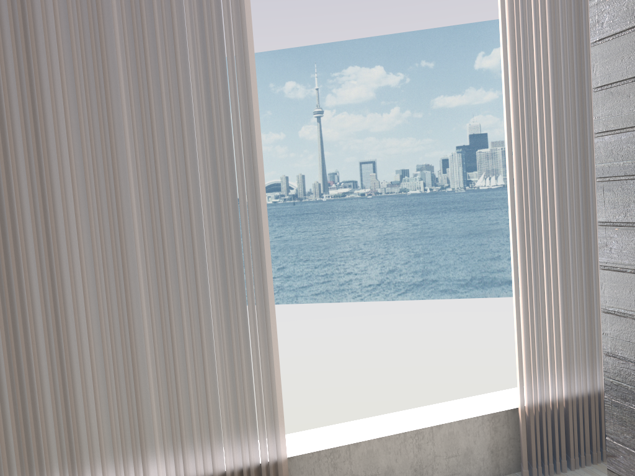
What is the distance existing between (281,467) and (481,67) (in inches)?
1192

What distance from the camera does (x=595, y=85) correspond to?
1541 mm

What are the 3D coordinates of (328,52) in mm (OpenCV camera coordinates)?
(607, -10387, 30757)

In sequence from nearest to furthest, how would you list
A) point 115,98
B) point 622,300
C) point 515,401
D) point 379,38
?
point 622,300 < point 115,98 < point 515,401 < point 379,38

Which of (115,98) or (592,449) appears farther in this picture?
(592,449)

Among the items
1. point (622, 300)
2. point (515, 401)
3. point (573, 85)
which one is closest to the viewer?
point (622, 300)

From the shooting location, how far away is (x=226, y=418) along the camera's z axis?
1752mm

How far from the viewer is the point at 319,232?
31717 mm

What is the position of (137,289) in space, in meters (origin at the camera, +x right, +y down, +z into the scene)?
(-0.55, 0.16, 1.68)

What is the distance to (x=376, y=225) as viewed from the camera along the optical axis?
31.0m

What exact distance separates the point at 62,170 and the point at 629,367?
1683mm

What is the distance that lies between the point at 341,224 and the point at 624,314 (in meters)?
29.9

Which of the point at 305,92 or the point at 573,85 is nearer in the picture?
the point at 573,85

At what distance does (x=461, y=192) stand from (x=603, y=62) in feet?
96.0

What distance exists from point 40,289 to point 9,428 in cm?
41

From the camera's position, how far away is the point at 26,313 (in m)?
1.57

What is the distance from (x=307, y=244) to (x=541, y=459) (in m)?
29.8

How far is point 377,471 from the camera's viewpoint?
2.00m

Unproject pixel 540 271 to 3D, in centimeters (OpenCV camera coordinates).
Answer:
(85, 13, 209)

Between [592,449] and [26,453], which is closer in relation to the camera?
[26,453]

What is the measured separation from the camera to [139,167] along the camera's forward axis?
1632 millimetres

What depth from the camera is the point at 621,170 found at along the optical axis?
4.87 feet

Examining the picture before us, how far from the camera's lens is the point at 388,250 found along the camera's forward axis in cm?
3095
